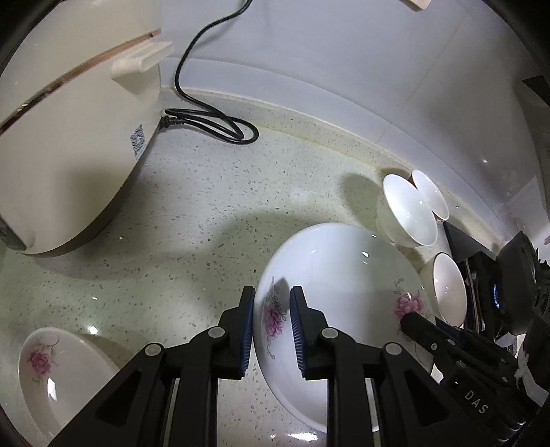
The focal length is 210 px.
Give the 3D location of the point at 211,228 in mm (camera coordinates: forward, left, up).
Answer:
(205, 59, 8)

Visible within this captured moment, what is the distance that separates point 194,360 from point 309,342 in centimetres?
4.2

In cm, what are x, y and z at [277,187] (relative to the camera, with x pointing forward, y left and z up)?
(25.6, -0.7, 5.9)

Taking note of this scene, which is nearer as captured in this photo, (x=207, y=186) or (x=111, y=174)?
(x=111, y=174)

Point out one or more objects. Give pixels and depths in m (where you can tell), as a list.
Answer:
- speckled counter [206,213]: 0.211 m
- rice cooker [69,137]
- flowered plate [343,271]: 0.153 m

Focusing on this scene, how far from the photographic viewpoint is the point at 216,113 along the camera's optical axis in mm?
284

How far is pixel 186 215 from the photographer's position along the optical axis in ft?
0.668

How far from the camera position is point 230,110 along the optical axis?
0.288 metres

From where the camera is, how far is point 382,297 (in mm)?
150

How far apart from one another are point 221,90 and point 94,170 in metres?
0.242

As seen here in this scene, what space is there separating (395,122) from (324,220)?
0.232 m

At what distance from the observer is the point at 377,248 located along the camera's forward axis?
6.20 inches

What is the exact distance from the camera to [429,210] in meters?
0.254

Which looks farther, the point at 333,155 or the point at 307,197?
the point at 333,155

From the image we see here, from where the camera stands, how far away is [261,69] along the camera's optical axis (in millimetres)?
236

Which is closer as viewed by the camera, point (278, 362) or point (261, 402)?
point (278, 362)

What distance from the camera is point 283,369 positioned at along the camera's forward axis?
9.7 centimetres

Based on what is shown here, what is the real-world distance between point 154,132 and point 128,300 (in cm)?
17.4
